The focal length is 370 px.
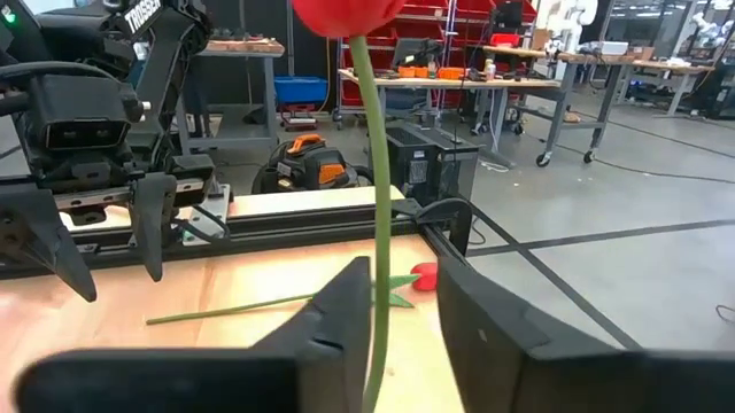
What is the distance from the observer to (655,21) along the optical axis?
4.328 meters

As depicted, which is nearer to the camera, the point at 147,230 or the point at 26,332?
the point at 147,230

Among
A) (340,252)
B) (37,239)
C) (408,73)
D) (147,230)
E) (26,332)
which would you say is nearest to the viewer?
(37,239)

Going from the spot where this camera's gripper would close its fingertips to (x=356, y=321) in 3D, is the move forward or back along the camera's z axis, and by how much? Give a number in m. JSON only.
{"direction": "back", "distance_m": 0.035}

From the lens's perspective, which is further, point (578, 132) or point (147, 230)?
point (578, 132)

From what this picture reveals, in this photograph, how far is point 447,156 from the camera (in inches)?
81.48

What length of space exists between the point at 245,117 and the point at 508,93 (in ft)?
7.469

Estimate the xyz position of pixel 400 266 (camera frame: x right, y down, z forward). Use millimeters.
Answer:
(39, 75, 476)

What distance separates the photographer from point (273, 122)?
8.458ft

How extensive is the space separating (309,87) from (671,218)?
327.3cm

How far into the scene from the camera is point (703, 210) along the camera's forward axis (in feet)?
8.734

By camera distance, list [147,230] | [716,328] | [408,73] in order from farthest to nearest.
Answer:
[408,73] → [716,328] → [147,230]

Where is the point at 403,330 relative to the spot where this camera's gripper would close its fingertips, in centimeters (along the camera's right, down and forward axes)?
(2.4, 10.6, 26.8)

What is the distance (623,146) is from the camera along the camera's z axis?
3978 mm

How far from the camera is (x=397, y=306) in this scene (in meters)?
0.409

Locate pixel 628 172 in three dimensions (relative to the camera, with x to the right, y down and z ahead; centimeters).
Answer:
(232.1, -32.1, 329.2)

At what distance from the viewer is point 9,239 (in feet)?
0.792

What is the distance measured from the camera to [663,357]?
0.035 metres

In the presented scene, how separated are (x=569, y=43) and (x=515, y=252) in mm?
1987

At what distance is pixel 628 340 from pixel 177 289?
1.744 meters

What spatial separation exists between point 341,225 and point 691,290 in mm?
2118

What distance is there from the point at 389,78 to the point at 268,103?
913 millimetres

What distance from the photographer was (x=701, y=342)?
4.998 feet

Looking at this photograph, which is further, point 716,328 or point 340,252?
point 716,328

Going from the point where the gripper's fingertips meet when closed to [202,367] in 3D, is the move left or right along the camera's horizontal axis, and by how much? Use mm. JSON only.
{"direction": "left", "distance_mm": 26}

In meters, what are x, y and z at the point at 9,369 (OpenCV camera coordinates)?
(-0.308, 0.138, 0.316)

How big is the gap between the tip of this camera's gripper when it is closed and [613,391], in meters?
0.071
